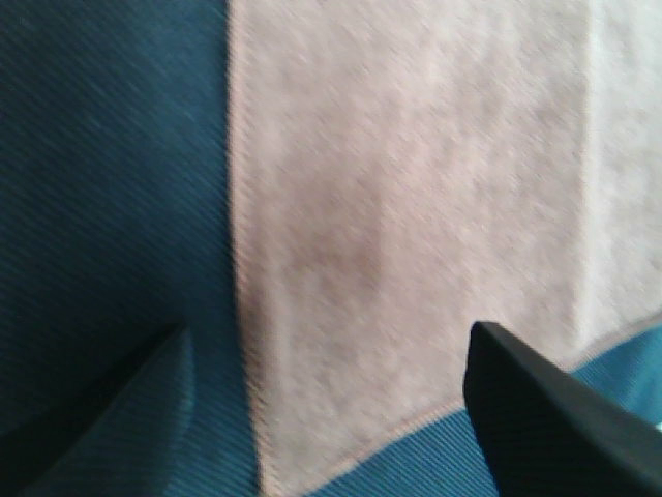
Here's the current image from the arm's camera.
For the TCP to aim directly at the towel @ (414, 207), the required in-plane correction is 3 centimeters to the right and 2 centimeters up.
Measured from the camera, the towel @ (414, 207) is 17 centimeters away.
